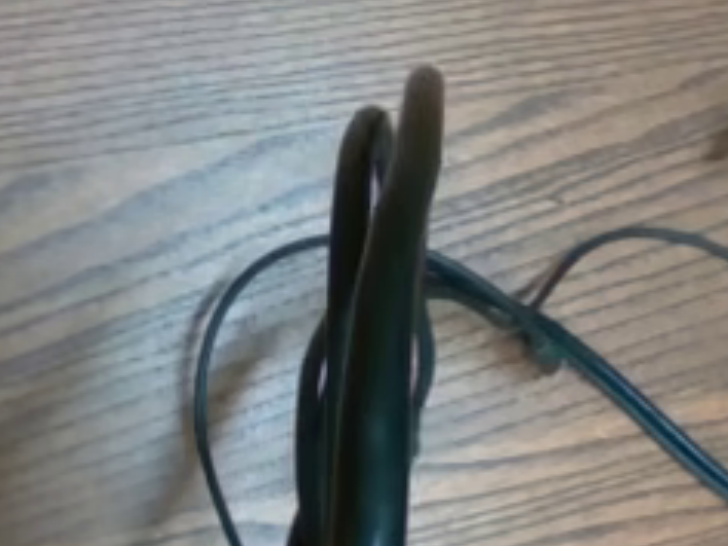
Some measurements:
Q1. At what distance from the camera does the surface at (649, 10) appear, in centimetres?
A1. 38.9 centimetres

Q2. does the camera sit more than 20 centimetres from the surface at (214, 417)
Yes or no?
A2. Yes

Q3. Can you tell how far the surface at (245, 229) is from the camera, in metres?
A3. 0.341 metres

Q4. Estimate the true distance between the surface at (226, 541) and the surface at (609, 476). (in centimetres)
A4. 14.1 centimetres

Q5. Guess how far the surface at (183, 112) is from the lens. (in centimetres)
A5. 34.0 centimetres

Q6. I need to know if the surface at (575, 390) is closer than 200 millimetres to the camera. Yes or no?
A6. No

